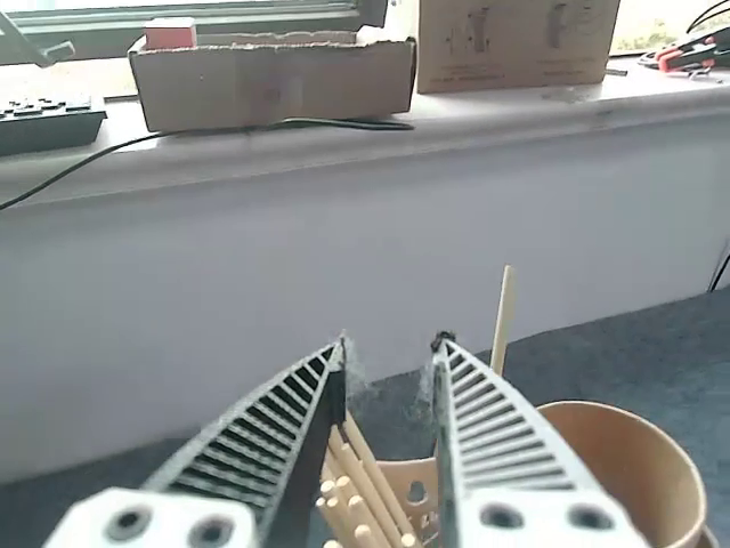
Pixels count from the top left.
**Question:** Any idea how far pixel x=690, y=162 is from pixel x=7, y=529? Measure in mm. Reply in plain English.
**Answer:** I'd say 713 mm.

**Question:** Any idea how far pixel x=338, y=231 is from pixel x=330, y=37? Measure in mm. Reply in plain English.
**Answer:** I'd say 175 mm.

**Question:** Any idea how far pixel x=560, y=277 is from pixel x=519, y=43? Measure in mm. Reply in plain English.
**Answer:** I'd say 240 mm.

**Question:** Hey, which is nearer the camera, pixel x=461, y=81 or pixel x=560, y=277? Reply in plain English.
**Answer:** Pixel x=461, y=81 is nearer the lens.

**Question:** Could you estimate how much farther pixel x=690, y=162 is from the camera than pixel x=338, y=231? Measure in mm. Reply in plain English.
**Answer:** Something like 104 mm.

